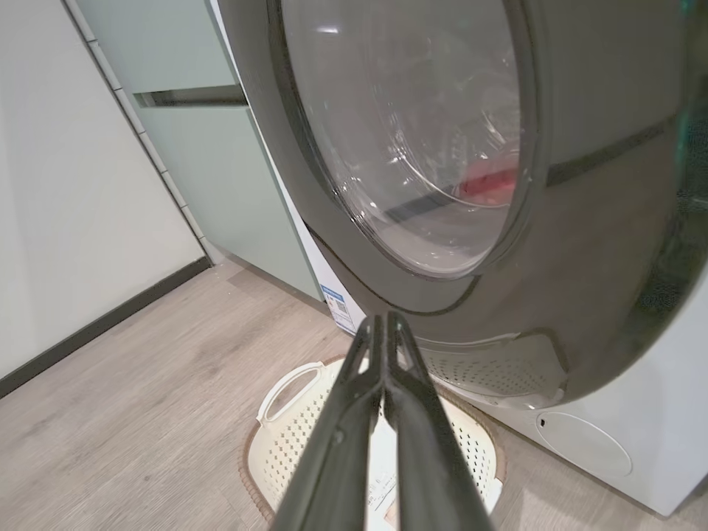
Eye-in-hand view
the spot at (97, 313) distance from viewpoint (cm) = 106.5
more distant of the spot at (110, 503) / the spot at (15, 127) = spot at (15, 127)
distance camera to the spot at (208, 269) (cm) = 121.9
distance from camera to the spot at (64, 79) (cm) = 81.1
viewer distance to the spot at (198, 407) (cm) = 75.4
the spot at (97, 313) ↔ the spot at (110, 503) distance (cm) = 61.2
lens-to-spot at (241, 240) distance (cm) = 91.1
